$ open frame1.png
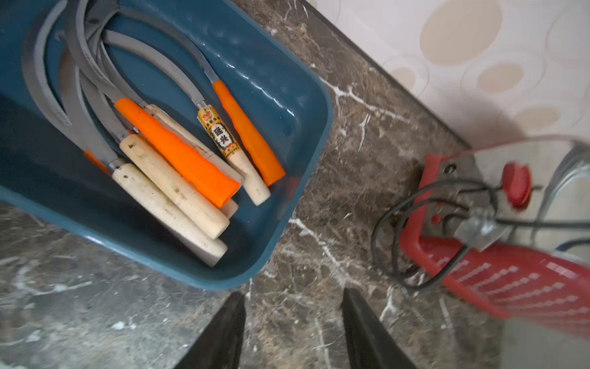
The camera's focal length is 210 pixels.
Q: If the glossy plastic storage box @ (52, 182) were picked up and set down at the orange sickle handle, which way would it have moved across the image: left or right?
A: right
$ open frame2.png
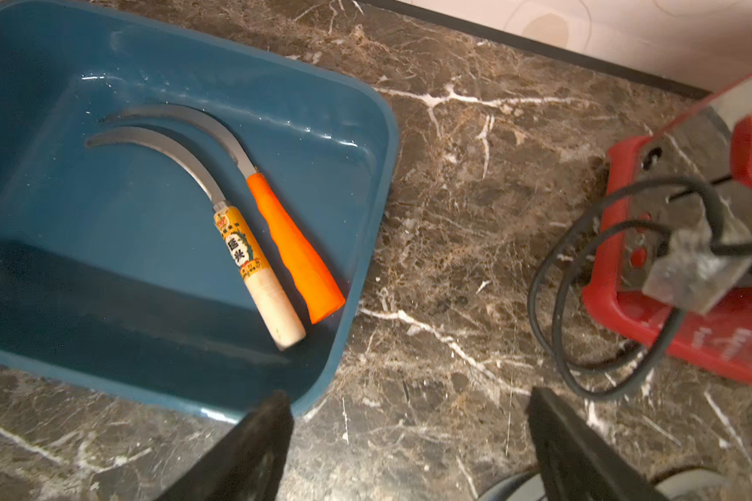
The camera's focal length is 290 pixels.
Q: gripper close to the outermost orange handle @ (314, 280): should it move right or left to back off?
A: right
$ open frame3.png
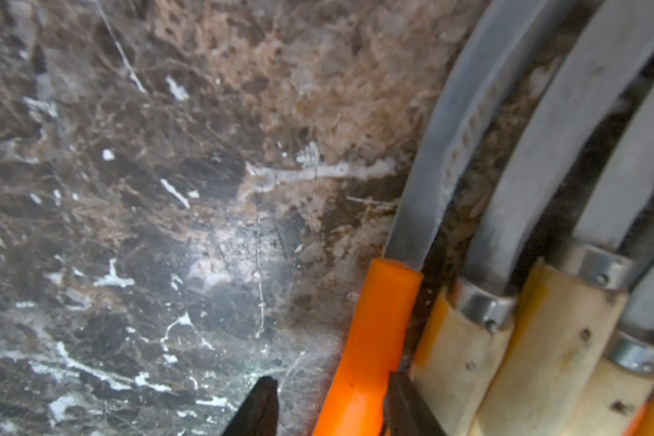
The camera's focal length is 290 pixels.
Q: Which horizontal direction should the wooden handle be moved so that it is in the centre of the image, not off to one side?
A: left
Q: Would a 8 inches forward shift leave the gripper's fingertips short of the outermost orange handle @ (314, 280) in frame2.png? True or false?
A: false
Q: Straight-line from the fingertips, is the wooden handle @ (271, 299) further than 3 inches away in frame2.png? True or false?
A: true
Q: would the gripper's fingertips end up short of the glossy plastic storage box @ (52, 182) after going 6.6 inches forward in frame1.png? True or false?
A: false
